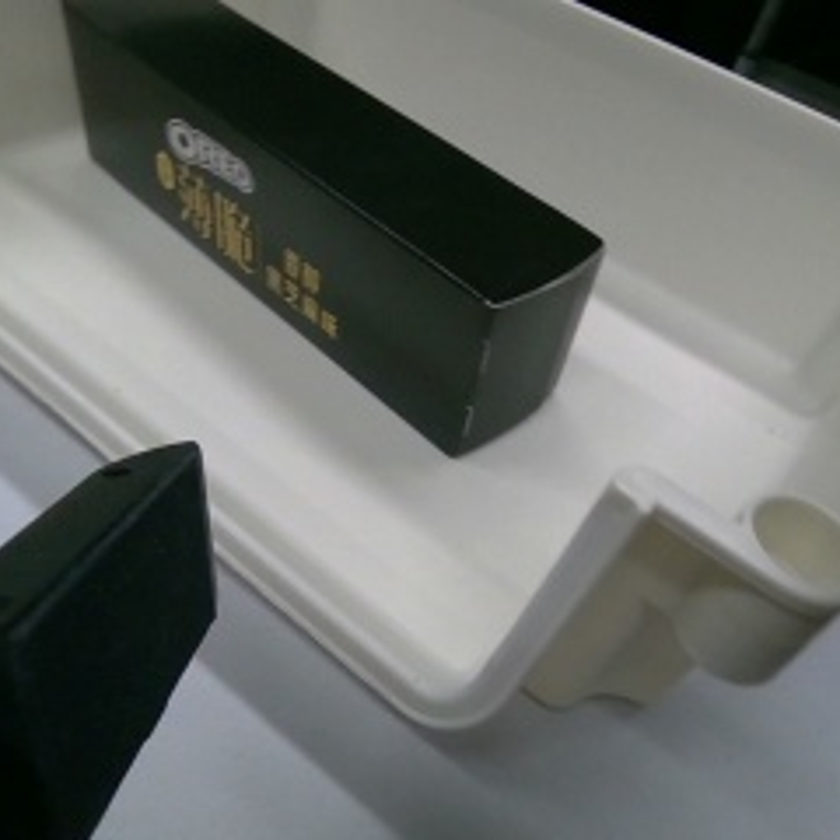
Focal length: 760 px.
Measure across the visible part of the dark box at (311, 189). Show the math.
Physical span: about 6.8 cm
Edge pixels: (247, 286), (372, 99)
Span in the image = sqrt((372 - 247)^2 + (286 - 99)^2) = 225 px
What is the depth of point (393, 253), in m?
0.186
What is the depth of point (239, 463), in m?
0.196
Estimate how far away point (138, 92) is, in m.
0.232
